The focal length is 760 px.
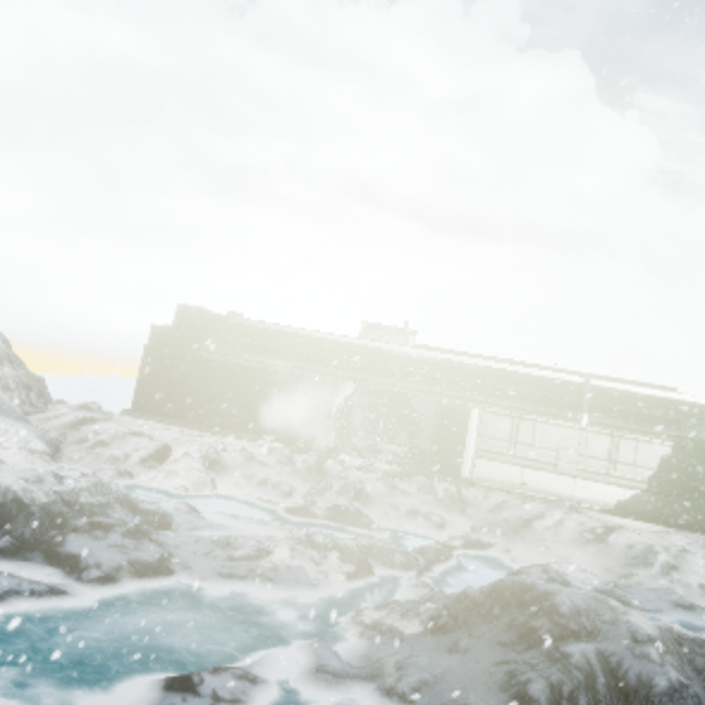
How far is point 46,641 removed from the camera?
1298 centimetres

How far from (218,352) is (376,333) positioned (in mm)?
7763

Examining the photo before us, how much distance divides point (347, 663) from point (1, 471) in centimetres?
1313

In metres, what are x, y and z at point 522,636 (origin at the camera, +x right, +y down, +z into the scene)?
(2.87, 4.65, 13.44)

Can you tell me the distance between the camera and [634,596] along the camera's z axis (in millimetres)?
20185

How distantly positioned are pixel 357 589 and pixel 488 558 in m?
6.34

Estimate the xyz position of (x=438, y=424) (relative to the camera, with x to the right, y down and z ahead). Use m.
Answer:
(3.33, 2.58, 29.61)

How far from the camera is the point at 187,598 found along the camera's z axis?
15.6 m

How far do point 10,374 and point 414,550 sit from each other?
16872mm

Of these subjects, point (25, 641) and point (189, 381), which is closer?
point (25, 641)

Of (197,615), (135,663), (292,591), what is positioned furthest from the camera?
(292,591)

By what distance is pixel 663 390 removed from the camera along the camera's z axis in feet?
103

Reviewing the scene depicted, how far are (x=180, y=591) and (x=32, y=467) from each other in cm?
1038

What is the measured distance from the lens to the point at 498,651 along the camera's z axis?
43.7ft

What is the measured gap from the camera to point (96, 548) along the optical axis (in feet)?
52.9

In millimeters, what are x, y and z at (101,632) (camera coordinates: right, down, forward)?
(-4143, 4549, 13694)

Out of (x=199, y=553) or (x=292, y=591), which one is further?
(x=199, y=553)

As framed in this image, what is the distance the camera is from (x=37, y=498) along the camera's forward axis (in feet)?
55.0

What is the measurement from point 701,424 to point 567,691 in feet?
63.1

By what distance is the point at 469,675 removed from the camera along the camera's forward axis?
1275 centimetres

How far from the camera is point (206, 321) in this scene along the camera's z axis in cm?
3517

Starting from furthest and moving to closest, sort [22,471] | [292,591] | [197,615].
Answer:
[22,471], [292,591], [197,615]
